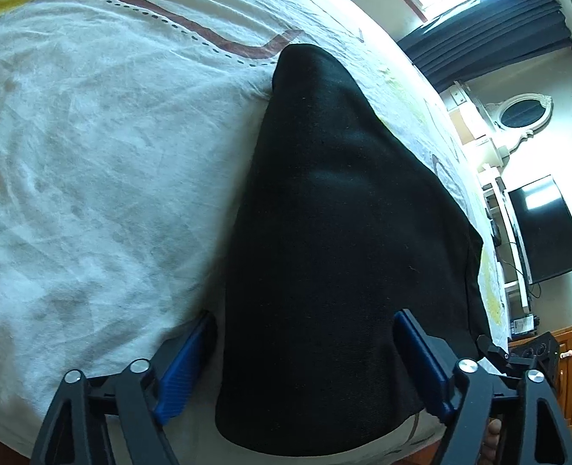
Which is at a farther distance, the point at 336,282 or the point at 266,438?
the point at 336,282

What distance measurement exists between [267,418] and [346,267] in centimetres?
7.3

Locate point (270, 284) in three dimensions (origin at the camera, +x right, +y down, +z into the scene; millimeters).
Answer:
(-6, 19, 97)

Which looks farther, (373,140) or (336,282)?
(373,140)

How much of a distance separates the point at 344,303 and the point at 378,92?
42.3 centimetres

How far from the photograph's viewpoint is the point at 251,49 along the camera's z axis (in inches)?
7.85

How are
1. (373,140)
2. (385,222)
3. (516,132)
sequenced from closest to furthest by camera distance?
(385,222) → (373,140) → (516,132)

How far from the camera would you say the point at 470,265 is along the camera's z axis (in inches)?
9.39

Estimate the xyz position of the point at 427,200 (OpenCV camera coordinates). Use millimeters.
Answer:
(124, -29, 206)

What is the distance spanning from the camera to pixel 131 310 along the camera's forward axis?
0.09 metres

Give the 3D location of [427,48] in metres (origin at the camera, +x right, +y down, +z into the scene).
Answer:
(1.531, -2.113, 2.089)

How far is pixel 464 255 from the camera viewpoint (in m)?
0.23

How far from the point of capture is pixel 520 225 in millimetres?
1401

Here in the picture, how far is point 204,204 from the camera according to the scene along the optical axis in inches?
4.93

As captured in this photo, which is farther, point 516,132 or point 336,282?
point 516,132

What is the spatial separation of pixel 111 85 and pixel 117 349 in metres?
0.13

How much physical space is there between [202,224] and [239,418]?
87mm

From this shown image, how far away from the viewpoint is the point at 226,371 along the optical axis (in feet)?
0.29

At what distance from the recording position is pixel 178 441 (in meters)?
0.08

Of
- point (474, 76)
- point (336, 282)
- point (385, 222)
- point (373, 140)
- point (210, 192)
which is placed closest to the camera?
point (336, 282)

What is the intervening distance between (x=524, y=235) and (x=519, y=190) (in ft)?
1.50

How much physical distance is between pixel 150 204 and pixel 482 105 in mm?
3376

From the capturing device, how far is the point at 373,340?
0.359 ft
